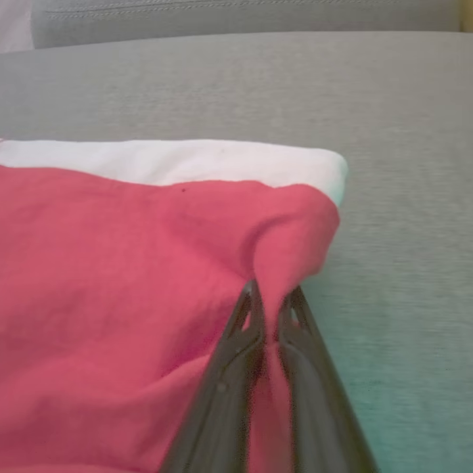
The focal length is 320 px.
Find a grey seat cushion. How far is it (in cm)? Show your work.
Pixel: (71, 22)
Endpoints: (31, 24), (458, 24)
Apparent size = 458 - 31 = 427 px
Actual size ≈ 54.1 cm
Distance from the camera = focal length × actual size / apparent size = 320 × 54.1 / 427 = 40.5 cm
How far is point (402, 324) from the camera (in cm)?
14.5
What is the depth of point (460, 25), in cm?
41.4
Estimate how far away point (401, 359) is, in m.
0.14
